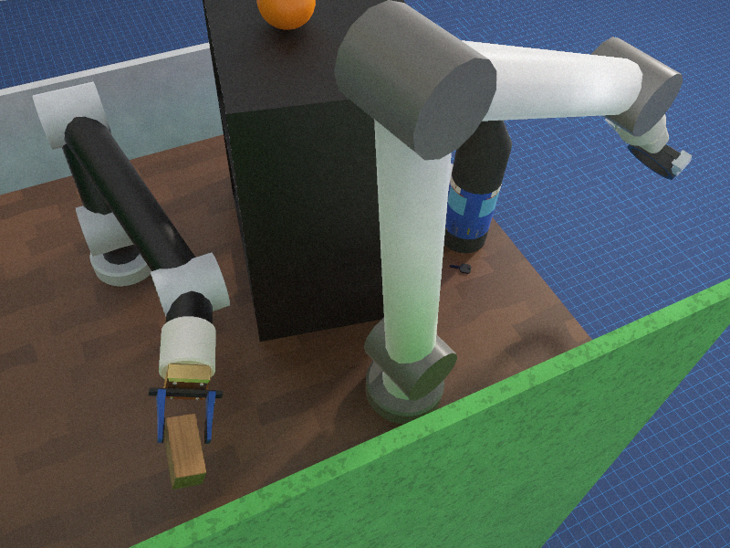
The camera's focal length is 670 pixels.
[request] Report the depth value at the bottle at (475, 186). Tell me briefly.
[reply] Estimated at 43.8 inches.
[request] Which lies at a shorter distance from the camera: the spot at (362, 454) or the block at (183, 451)? Tell me briefly.
[reply] The spot at (362, 454) is closer.
[request] how far is it the bottle at (475, 186) to the block at (183, 451)
Tell me briefly.
[reply] About 24.5 inches.
